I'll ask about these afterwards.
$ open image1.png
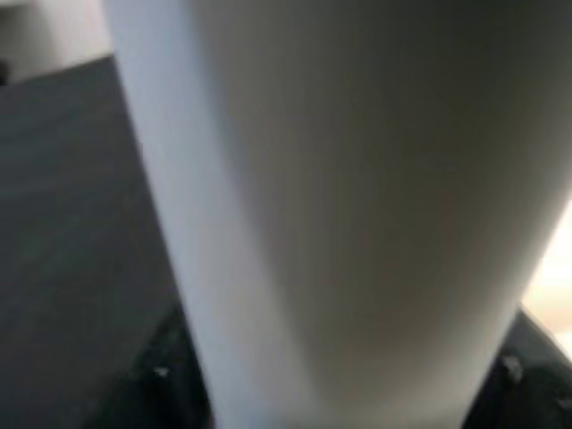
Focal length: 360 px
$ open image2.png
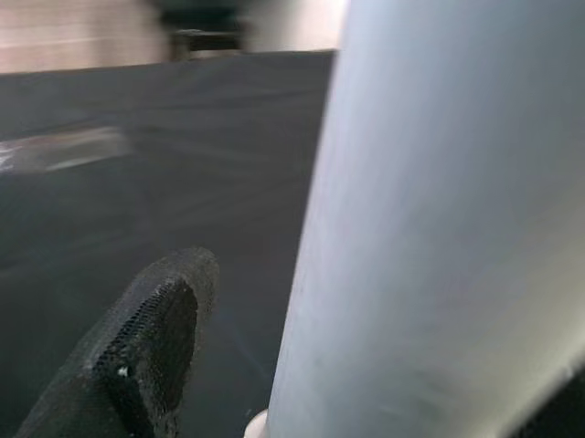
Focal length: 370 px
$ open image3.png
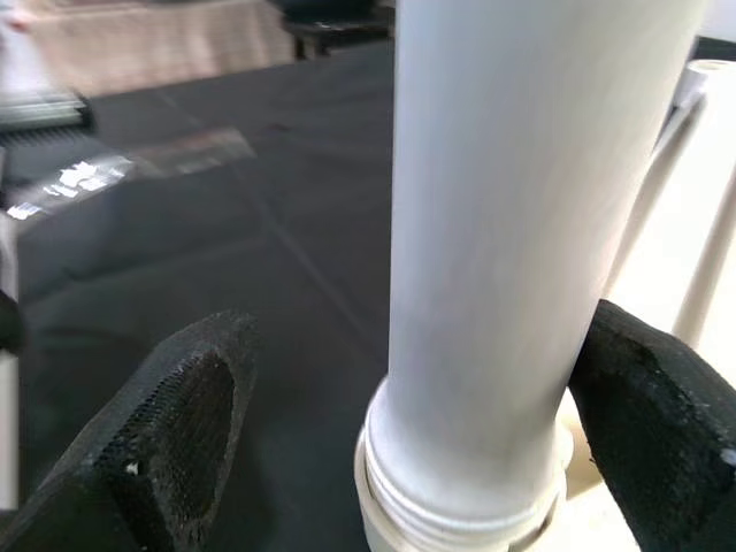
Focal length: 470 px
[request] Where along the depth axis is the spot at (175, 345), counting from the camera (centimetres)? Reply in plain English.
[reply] I'd say 7.8 cm.
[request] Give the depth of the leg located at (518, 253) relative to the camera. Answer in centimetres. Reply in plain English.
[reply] The leg located at (518, 253) sits about 6.3 cm away.
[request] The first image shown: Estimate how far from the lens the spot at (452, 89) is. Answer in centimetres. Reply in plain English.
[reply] It's roughly 4.1 cm from the lens.
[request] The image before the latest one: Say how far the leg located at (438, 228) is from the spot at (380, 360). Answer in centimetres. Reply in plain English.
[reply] The distance is about 2.6 cm.
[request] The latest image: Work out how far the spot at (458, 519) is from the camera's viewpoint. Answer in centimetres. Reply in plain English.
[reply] Roughly 9.0 cm from the viewpoint.
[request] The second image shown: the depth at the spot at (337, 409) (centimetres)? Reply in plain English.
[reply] 7.0 cm or so.
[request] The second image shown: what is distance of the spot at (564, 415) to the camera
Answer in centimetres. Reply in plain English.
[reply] 6.0 cm or so.
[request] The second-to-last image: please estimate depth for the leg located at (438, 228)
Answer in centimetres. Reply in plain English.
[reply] Somewhere near 5.4 cm.
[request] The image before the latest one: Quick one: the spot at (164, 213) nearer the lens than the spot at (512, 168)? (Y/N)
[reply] N
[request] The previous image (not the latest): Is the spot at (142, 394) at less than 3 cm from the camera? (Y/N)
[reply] N
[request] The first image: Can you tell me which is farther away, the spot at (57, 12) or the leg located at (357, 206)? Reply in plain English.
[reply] The spot at (57, 12) is deeper.
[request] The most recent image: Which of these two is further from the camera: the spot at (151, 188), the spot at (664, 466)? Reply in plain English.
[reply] It's the spot at (151, 188).
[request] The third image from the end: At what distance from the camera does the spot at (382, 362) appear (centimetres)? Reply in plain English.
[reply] I'd estimate 6.0 cm.
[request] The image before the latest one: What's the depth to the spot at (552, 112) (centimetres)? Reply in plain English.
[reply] Looks like 5.6 cm.
